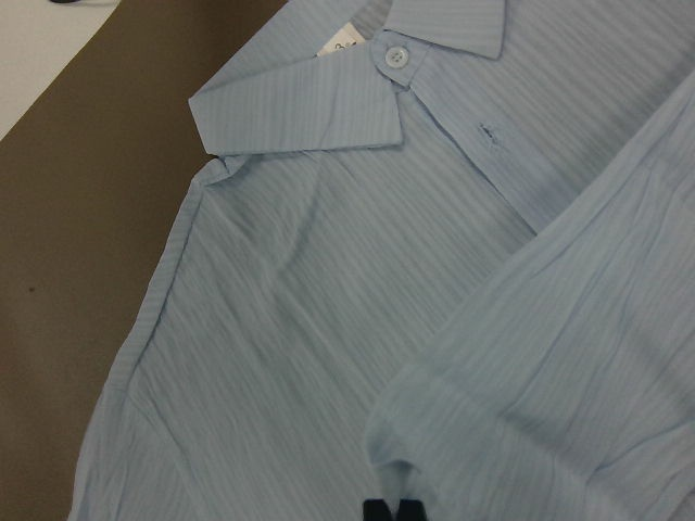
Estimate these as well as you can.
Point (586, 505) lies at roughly 8.3 inches from the camera.
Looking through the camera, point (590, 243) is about 8.6 inches away.
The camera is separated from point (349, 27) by 11.1 inches.
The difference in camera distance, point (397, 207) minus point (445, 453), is 2.4 inches.
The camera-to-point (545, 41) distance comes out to 9.7 inches.
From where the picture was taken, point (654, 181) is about 8.7 inches away.
